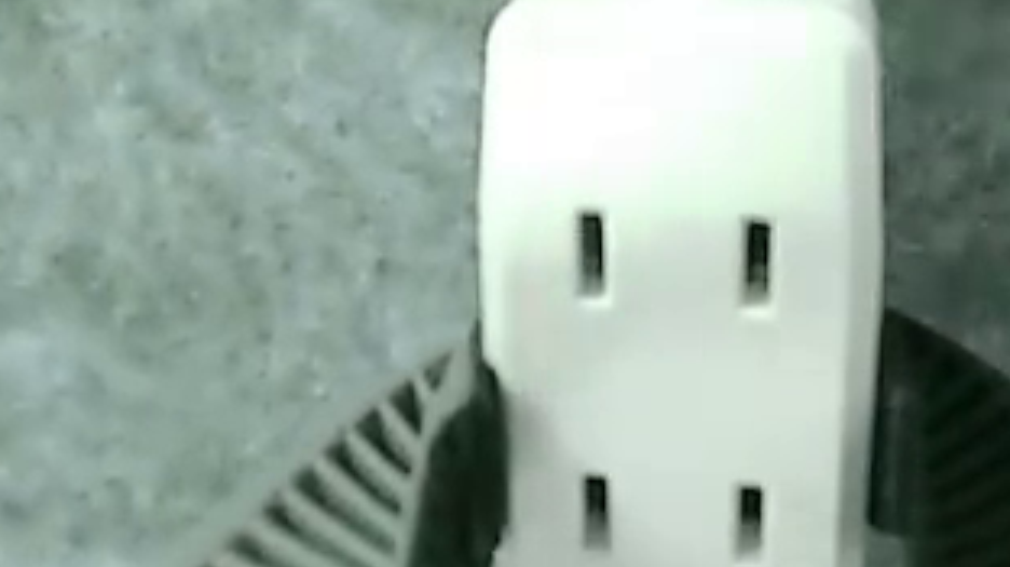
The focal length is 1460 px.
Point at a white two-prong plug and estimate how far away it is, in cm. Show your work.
Location: (684, 79)
Edges: (480, 238), (878, 238)
Size in the image = 878 − 480 = 398 px
True size ≈ 3.0 cm
Depth = focal length × true size ÷ size in the image = 1460 × 3.0 ÷ 398 = 11.0 cm
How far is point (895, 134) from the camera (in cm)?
14.4
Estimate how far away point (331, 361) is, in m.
0.143
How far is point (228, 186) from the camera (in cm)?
14.1
